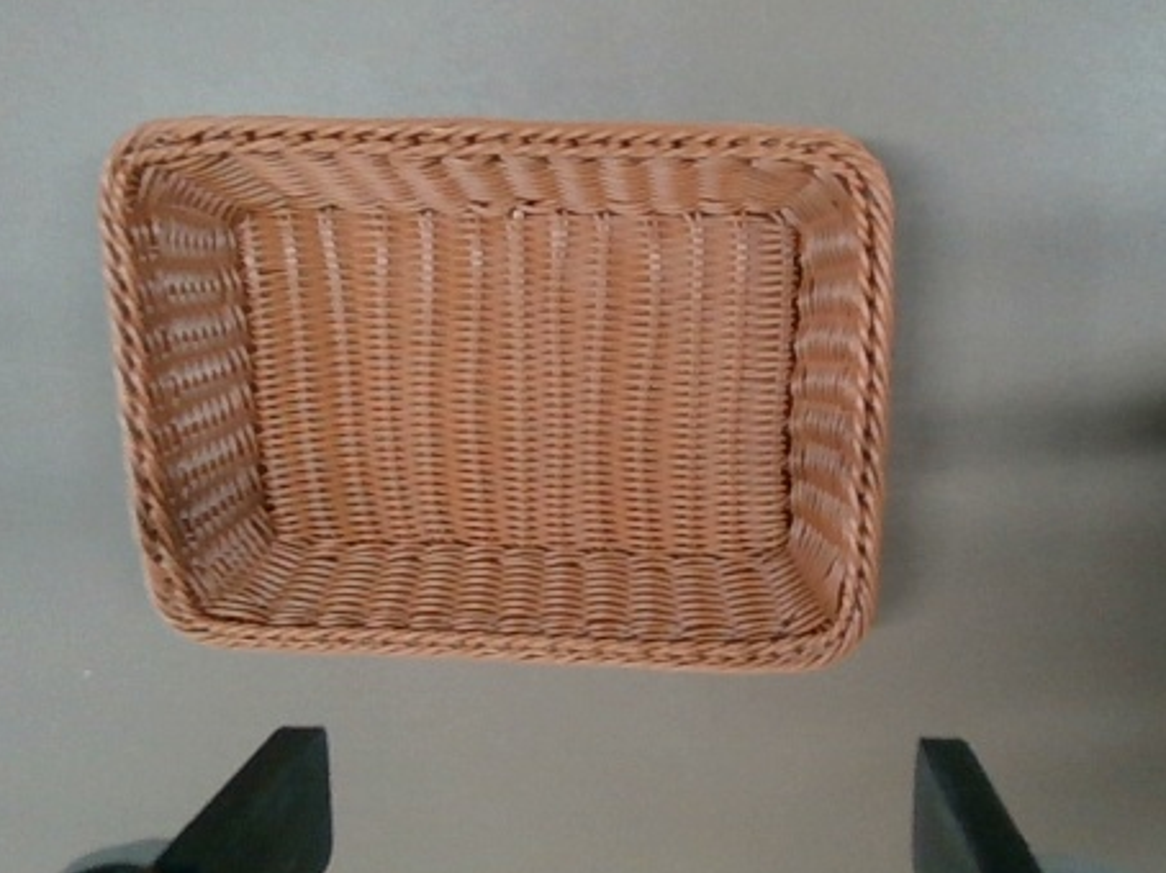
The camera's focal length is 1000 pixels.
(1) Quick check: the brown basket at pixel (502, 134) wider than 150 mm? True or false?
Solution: true
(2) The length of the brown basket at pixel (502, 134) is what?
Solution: around 347 mm
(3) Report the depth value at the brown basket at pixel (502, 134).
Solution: around 424 mm
